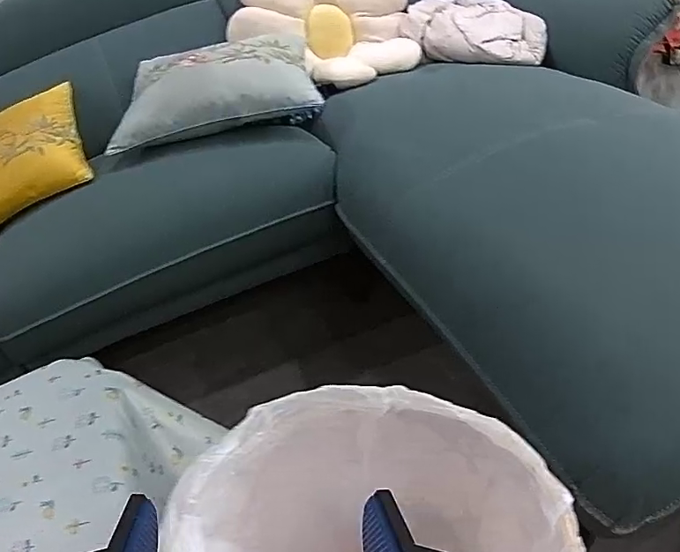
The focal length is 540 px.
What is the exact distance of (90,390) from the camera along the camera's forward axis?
0.465 m

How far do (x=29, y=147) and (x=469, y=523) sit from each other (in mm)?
1078

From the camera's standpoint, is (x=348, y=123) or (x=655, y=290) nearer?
(x=655, y=290)

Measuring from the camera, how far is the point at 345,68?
1.259 meters

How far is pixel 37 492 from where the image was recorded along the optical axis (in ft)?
1.202

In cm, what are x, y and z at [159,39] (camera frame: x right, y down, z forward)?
(-44.5, -64.4, 129.9)

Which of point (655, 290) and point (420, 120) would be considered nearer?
point (655, 290)

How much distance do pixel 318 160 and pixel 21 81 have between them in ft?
2.846

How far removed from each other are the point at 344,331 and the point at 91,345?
0.515m

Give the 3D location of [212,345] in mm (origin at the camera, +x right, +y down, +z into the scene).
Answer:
(-279, 149, 1168)

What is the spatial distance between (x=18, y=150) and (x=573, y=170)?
103.4cm

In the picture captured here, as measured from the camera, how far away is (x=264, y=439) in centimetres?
35.3

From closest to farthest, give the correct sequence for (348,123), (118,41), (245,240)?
1. (245,240)
2. (348,123)
3. (118,41)

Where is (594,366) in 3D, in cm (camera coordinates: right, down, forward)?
(24.3, 7.5, 47.6)

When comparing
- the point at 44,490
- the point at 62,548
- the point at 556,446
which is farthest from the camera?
the point at 556,446

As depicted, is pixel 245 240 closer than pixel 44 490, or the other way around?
pixel 44 490

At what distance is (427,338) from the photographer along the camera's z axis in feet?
3.606

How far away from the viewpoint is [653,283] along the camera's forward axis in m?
0.522

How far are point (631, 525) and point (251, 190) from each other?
0.768 metres

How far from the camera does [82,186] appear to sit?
3.256ft

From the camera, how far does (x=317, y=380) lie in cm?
104.6

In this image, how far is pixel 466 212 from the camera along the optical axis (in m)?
0.685

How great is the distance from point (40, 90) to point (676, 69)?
1.872 m
